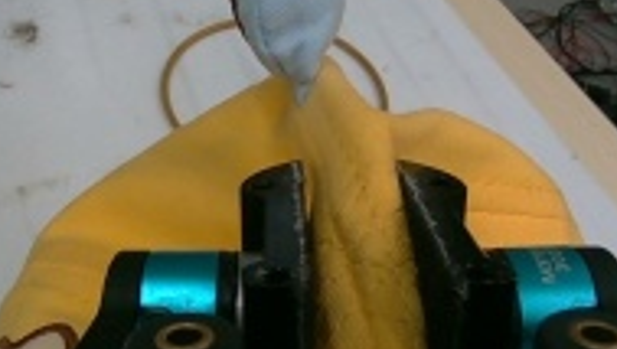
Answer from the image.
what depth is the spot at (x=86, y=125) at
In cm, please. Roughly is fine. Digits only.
45
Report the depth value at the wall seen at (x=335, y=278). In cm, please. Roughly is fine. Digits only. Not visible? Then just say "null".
null
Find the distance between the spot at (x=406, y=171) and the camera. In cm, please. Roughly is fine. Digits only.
11
